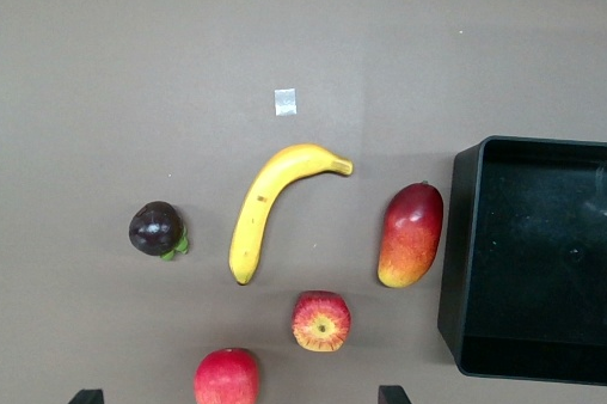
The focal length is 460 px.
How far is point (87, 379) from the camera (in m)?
0.59
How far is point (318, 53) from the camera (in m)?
0.54
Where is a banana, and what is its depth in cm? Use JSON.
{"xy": [257, 209], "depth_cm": 52.3}
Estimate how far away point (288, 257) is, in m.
0.56
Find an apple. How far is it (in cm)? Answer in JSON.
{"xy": [320, 322], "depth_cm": 50.7}
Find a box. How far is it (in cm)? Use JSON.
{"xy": [459, 255], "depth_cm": 48.3}
